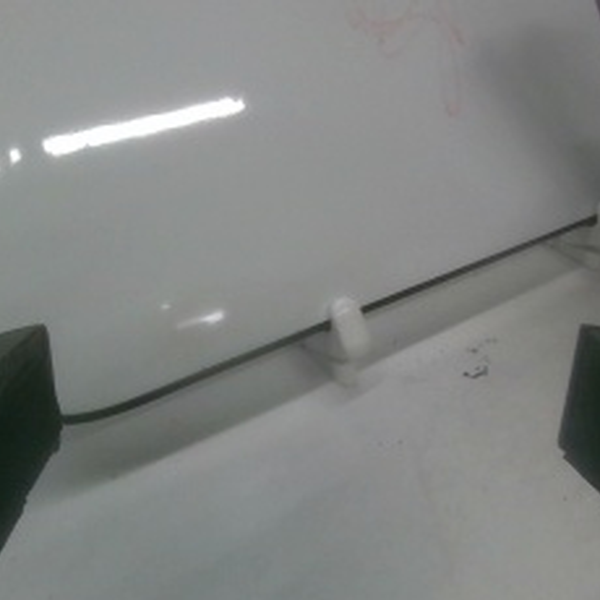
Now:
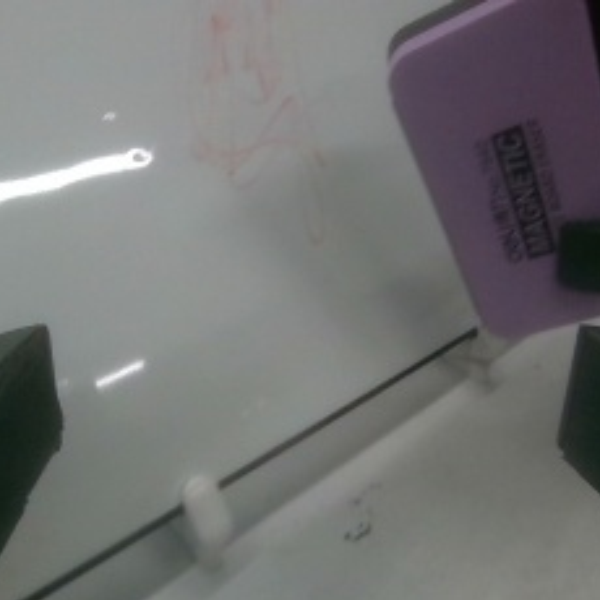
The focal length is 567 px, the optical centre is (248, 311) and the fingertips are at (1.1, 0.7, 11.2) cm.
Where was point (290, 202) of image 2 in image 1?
[432, 73]
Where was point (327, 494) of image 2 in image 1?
[448, 342]
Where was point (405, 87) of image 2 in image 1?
out of view
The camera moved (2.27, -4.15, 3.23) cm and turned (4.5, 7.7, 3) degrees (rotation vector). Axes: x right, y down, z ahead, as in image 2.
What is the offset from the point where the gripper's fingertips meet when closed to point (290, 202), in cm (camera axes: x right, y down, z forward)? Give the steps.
In image 1: (432, 73)
Lens distortion: small
With the camera's turn undone = (432, 73) rotated by (-4.5, -7.7, -3) degrees = (336, 124)
Parallax in y = 124 − 202 = -78 px
Pixels from centre = 124 − 311 = -187 px
Depth = (focal length × move down − pixels from centre × move ahead) ÷ parallax = (567 × (-4.15) − (-187) × 3.23) ÷ (-78) = (-2353.05 − (-604.01)) ÷ (-78) = -1749.04 ÷ (-78) = 22.4 cm
Right of the camera = (x − centre x) × depth ÷ focal length = (290 − 248) × 22.4 ÷ 567 = 1.7 cm
Down from the camera = (y − centre y) × depth ÷ focal length = (202 − 311) × 22.4 ÷ 567 = -4.3 cm
From the fingertips = (right, down, depth) − fingertips = (1.7, -4.3, 22.4) − (1.1, 0.7, 11.2) = (0.6, -5.0, 11.2) cm
Between the fingers? no
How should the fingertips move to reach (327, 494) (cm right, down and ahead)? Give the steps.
In image 1: (448, 342)
Lens distortion: small
With the camera's turn undone = (448, 342) rotated by (-4.5, -7.7, -3) degrees = (369, 377)
Parallax in y = 377 − 494 = -117 px
Pixels from centre = 377 − 311 = 66 px
Depth = (focal length × move down − pixels from centre × move ahead) ÷ parallax = (567 × (-4.15) − 66 × 3.23) ÷ (-117) = (-2353.05 − 213.18) ÷ (-117) = -2566.23 ÷ (-117) = 21.9 cm
Right of the camera = (x − centre x) × depth ÷ focal length = (327 − 248) × 21.9 ÷ 567 = 3.1 cm
Down from the camera = (y − centre y) × depth ÷ focal length = (494 − 311) × 21.9 ÷ 567 = 7.1 cm
From the fingertips = (right, down, depth) − fingertips = (3.1, 7.1, 21.9) − (1.1, 0.7, 11.2) = (2.0, 6.4, 10.7) cm
Between the fingers? no
